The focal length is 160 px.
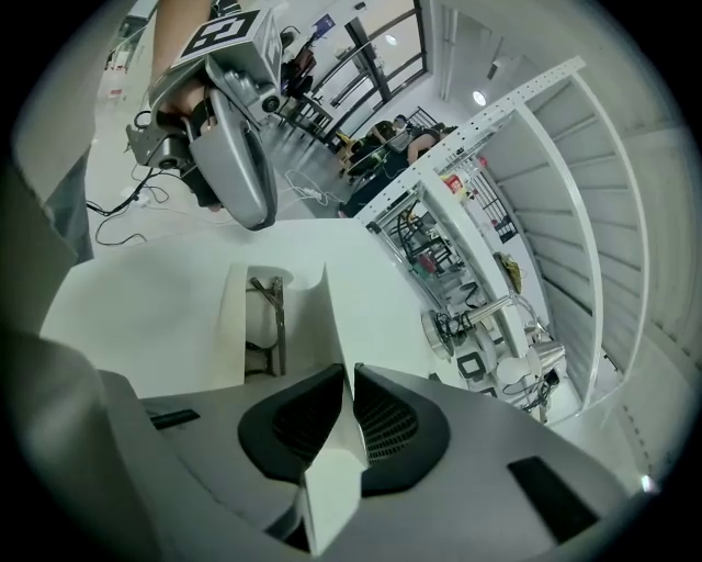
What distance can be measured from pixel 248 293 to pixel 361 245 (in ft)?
1.02

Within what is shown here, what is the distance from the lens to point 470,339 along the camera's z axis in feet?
2.50

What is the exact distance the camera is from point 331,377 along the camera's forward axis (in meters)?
0.09

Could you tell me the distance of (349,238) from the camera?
0.37m

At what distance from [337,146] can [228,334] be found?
5.50 metres

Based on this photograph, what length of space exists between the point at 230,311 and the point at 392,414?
12.4 centimetres

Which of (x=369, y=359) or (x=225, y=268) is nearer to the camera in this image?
(x=225, y=268)

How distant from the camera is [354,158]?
104.46 inches

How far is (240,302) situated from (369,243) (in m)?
0.38

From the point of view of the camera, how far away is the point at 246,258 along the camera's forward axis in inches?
6.18

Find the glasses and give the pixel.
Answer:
(273, 318)

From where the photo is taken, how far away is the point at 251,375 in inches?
4.07

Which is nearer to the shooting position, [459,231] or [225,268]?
[225,268]

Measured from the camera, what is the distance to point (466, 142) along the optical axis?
1.101 ft

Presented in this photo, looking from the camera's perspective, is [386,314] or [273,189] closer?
[273,189]

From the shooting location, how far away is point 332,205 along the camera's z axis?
5.752ft

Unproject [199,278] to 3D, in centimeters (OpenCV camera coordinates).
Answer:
(-13.0, -0.2, 11.2)

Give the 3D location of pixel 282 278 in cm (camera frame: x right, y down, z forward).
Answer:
(-6.8, -0.2, 15.5)
